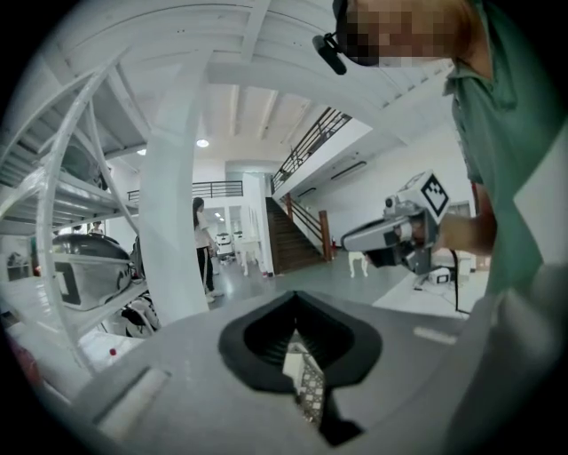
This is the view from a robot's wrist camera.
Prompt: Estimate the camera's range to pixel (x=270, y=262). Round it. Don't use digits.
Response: nine feet

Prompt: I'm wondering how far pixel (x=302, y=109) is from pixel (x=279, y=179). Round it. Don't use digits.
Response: eleven feet

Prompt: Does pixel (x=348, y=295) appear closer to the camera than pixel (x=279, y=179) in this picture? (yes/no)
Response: yes

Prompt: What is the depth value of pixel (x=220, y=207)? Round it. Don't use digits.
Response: eighteen feet

